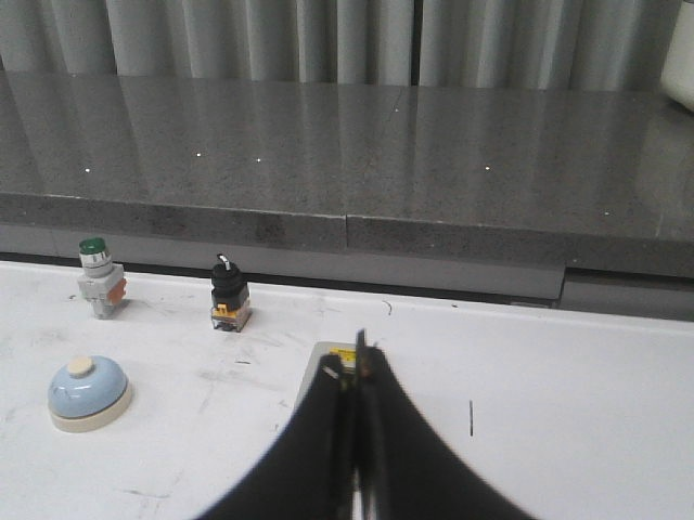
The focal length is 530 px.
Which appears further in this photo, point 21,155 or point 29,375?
point 21,155

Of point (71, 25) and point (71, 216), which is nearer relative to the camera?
point (71, 216)

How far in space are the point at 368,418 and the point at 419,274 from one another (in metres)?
0.501

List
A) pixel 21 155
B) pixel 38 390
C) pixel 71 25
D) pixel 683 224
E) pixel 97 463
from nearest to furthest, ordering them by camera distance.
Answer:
pixel 97 463 → pixel 38 390 → pixel 683 224 → pixel 21 155 → pixel 71 25

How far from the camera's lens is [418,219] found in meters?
0.539

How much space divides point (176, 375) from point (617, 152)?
24.15 inches

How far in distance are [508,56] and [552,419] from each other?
0.828 m

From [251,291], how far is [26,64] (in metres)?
1.007

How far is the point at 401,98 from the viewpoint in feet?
3.268

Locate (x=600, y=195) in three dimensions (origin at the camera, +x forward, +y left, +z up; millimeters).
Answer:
(586, -280, 57)

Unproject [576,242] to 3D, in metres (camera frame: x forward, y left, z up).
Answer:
(0.513, -0.222, 0.005)

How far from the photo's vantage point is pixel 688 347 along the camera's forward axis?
0.508 metres

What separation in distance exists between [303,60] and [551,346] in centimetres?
82.2

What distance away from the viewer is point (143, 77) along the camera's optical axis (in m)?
1.169

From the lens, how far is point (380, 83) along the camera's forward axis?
1131 mm

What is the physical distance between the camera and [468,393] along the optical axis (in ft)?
1.504

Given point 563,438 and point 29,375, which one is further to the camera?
point 29,375

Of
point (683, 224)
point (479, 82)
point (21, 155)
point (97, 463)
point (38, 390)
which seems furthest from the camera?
point (479, 82)

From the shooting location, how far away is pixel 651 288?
53.9 centimetres

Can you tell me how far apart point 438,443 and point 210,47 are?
1.205 metres

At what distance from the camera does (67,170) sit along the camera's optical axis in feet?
2.194

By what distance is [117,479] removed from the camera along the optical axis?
15.21 inches

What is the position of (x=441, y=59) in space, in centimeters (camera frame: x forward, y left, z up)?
(107.1, -19.6, 37.6)
